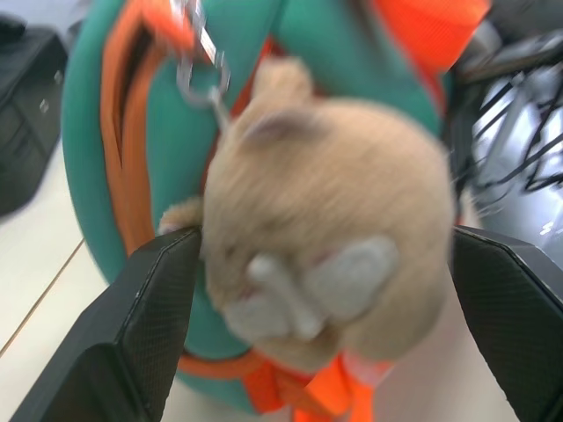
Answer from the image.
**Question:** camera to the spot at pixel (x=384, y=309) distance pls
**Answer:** 0.081 m

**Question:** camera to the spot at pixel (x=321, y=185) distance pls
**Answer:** 0.077 m

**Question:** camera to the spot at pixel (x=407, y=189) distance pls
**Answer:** 0.079 m

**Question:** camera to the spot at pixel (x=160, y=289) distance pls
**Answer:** 0.071 m

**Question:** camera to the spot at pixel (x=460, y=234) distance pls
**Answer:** 0.090 m

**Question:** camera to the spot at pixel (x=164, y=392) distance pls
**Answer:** 0.072 m

